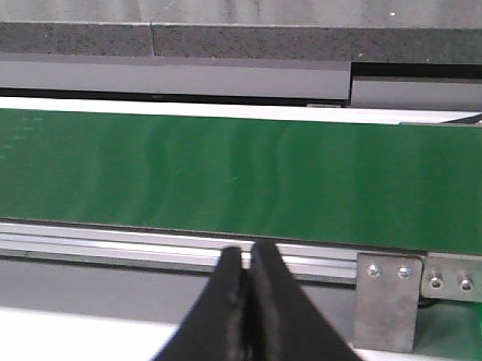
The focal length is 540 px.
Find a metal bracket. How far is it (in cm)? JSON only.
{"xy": [389, 279], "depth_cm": 29.3}
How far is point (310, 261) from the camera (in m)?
0.300
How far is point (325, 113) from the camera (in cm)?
60.9
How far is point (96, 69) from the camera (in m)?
0.638
